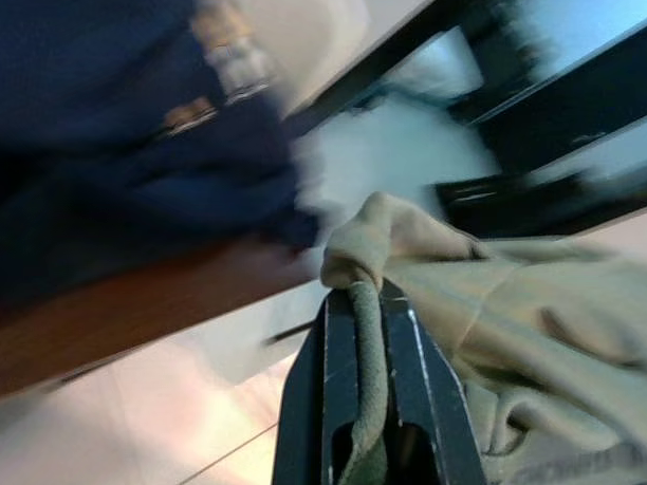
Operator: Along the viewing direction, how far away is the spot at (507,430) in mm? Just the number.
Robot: 103
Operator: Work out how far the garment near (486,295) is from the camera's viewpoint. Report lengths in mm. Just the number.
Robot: 127
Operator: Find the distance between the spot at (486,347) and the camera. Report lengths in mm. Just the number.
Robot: 116
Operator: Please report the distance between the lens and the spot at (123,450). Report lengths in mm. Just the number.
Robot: 828
